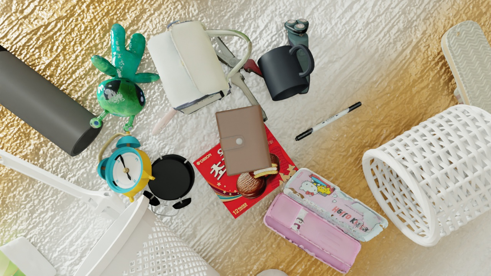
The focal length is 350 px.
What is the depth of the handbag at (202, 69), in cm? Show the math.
Edges: (147, 47), (251, 47)
Real span ≈ 18.8 cm
Apparent span = 251 − 147 = 104 px
Depth = focal length × real span ÷ apparent span = 350 × 18.8 ÷ 104 = 63.3 cm
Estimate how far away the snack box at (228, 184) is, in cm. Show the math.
Edges: (213, 190), (279, 142)
Real span ≈ 15.7 cm
Apparent span = √((279 − 213)² + (190 − 142)²) = 82 px
Depth = focal length × real span ÷ apparent span = 350 × 15.7 ÷ 82 = 67.0 cm
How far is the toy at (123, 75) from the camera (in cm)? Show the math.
Edges: (133, 34), (131, 129)
Real span ≈ 17.3 cm
Apparent span = √((133 − 131)² + (129 − 34)²) = 95 px
Depth = focal length × real span ÷ apparent span = 350 × 17.3 ÷ 95 = 63.7 cm
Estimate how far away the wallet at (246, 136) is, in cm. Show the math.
Edges: (237, 108), (249, 172)
Real span ≈ 12.0 cm
Apparent span = √((249 − 237)² + (172 − 108)²) = 65 px
Depth = focal length × real span ÷ apparent span = 350 × 12.0 ÷ 65 = 64.6 cm
